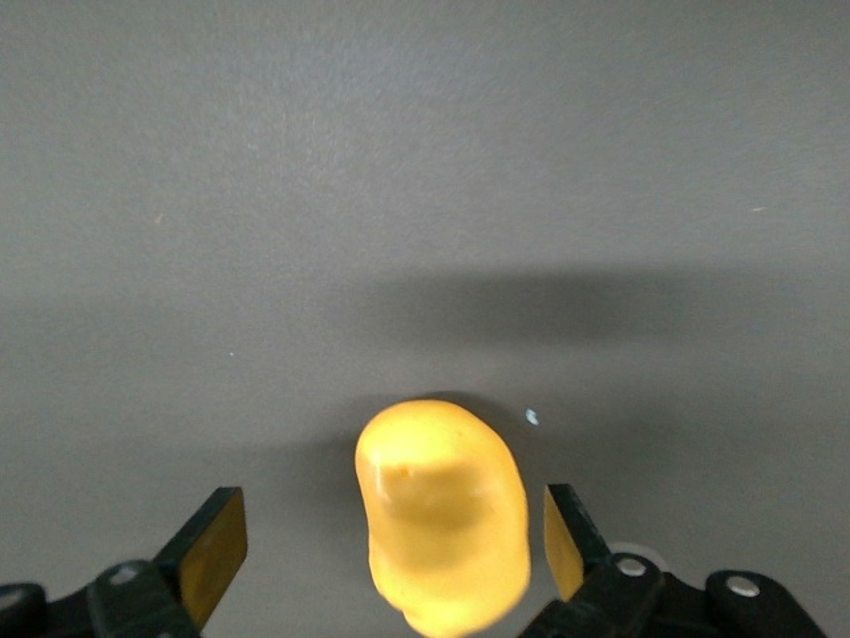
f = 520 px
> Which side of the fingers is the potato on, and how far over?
Right: 1.5 cm.
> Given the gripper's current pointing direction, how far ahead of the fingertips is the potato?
1.3 cm.
